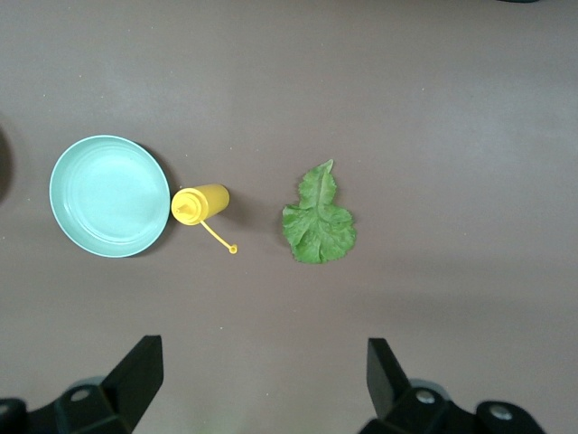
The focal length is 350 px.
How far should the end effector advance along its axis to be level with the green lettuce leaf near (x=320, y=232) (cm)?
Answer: 41.3cm ahead.
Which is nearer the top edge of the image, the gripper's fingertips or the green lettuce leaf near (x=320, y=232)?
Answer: The green lettuce leaf near (x=320, y=232) is closer to the top edge than the gripper's fingertips.
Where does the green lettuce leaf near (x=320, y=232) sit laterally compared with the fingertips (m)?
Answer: For the green lettuce leaf near (x=320, y=232): 0.062m right.
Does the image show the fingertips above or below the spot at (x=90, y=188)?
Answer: The fingertips appear below the spot at (x=90, y=188) in the image.
